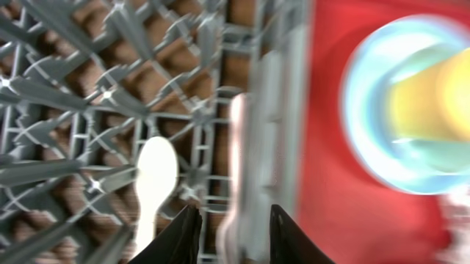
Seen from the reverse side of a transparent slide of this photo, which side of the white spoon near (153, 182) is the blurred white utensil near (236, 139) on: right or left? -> Left.
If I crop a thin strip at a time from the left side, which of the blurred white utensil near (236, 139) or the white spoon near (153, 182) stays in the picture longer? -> The blurred white utensil.
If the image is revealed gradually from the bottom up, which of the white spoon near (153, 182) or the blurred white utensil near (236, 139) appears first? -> The white spoon.
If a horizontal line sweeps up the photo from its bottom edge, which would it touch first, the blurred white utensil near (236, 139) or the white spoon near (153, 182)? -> The white spoon.
